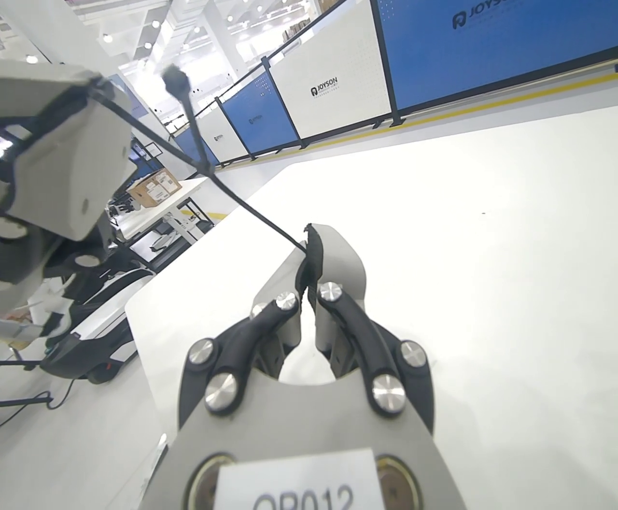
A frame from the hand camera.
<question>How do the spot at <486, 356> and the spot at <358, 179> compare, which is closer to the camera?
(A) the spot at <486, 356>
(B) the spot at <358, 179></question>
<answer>(A) the spot at <486, 356></answer>
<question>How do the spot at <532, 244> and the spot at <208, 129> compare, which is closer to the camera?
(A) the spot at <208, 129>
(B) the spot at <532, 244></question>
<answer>(B) the spot at <532, 244></answer>
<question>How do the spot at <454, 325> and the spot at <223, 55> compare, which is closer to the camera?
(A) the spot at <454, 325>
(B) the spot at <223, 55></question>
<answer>(A) the spot at <454, 325></answer>
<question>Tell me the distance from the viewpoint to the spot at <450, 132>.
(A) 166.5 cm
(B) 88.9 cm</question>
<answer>(A) 166.5 cm</answer>
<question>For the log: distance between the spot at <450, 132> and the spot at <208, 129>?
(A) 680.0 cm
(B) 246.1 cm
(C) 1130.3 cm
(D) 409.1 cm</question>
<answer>(D) 409.1 cm</answer>
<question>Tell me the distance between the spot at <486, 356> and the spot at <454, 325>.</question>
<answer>2.8 cm</answer>
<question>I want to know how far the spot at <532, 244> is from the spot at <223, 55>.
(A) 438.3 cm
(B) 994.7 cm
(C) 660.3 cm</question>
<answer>(C) 660.3 cm</answer>
